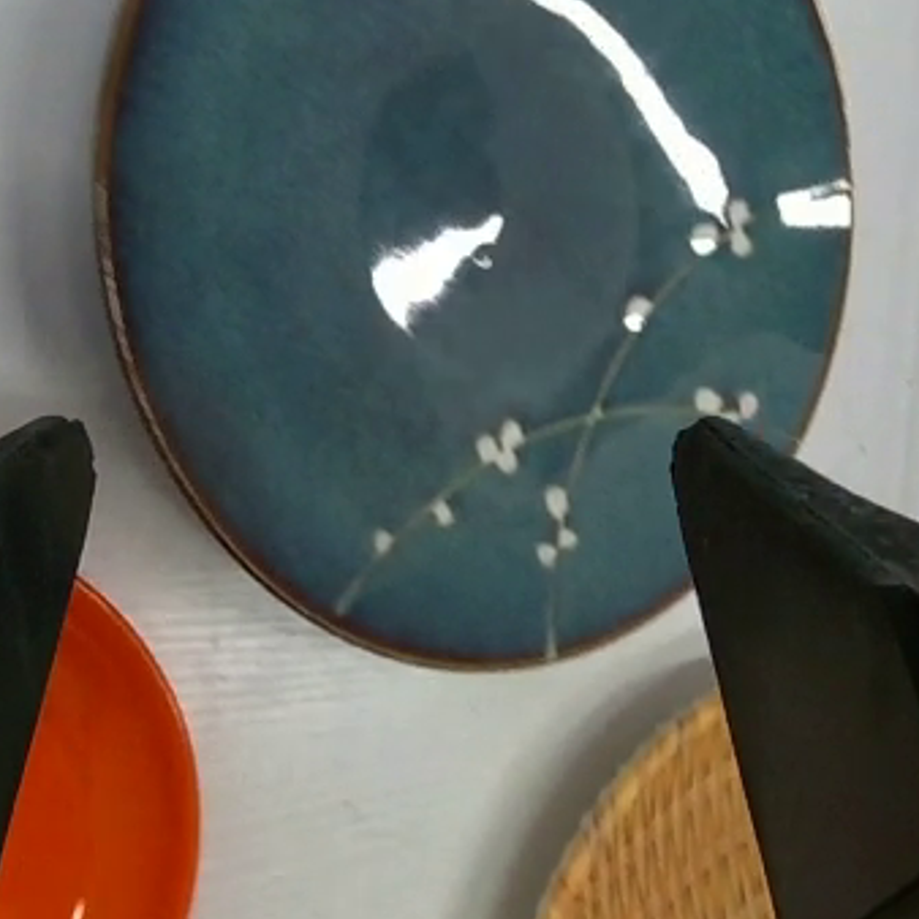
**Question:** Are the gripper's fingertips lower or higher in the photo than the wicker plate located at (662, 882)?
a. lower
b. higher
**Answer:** b. higher

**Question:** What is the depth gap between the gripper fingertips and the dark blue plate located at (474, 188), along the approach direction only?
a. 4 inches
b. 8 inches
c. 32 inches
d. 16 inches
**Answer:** a. 4 inches

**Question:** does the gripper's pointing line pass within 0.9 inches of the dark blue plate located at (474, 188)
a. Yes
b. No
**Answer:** b. No

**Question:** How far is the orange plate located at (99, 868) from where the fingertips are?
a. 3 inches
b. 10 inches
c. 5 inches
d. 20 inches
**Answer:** c. 5 inches

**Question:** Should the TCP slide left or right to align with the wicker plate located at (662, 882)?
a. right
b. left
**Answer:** a. right

